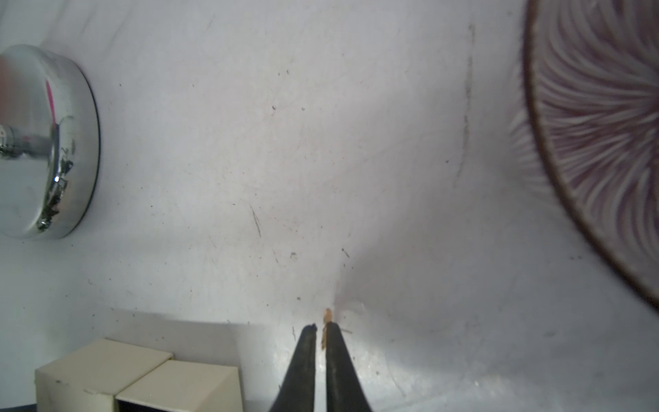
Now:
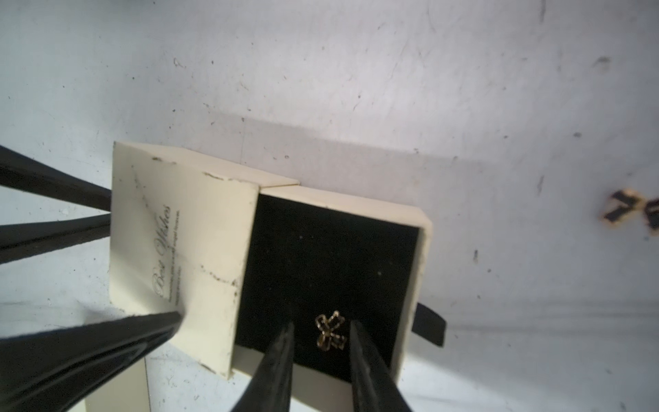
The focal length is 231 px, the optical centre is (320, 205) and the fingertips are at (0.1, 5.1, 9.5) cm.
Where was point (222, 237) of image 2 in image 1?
out of view
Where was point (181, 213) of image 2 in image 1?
out of view
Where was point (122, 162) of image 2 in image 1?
[41, 385]
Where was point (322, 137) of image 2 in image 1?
[179, 319]
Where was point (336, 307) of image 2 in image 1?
out of view
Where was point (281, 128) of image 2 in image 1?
[156, 316]
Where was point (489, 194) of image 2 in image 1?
[272, 343]
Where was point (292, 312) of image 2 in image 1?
out of view
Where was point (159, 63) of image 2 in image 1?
[79, 284]
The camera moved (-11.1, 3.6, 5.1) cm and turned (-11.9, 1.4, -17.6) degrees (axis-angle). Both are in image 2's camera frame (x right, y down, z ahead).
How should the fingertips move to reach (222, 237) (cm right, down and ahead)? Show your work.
Same point in image 1: out of view, so can't triangulate
Estimated depth ≈ 8.9 cm
Right of the camera = (x - centre x) × depth / focal length = (222 - 320) × 8.9 / 231 = -3.8 cm
Down from the camera = (y - centre y) × depth / focal length = (237 - 205) × 8.9 / 231 = 1.2 cm
From the fingertips = (right, down, depth) - fingertips = (-3.8, 1.2, 8.9) - (0.1, 5.1, 9.5) = (-3.9, -3.9, -0.6) cm
If I closed now, would that point be between the fingertips? no
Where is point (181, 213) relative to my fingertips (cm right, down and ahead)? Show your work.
Same point in image 1: out of view, so can't triangulate
Estimated depth ≈ 9.5 cm
Right of the camera = (x - centre x) × depth / focal length = (181 - 320) × 9.5 / 231 = -5.7 cm
Down from the camera = (y - centre y) × depth / focal length = (213 - 205) × 9.5 / 231 = 0.3 cm
From the fingertips = (right, down, depth) - fingertips = (-5.7, 0.3, 9.5) - (0.1, 5.1, 9.5) = (-5.8, -4.8, 0.0) cm
If I closed now, would that point be between the fingertips? no
